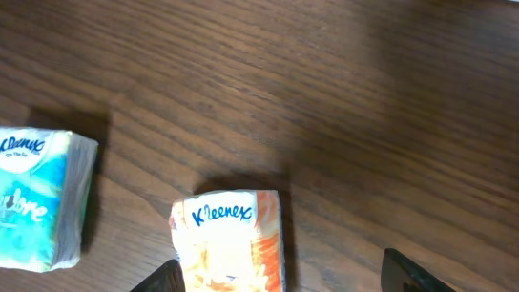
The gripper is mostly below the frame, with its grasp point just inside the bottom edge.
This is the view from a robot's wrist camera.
Left/right offset of the packet @ <31, 192> with respect to the end effector (meters)? A rough figure will do. Positive means right.
-0.12
Question for the scene: gripper goes 0.15 m ahead in its facing direction — is the packet @ <31, 192> still beyond it? Answer yes or no.
no
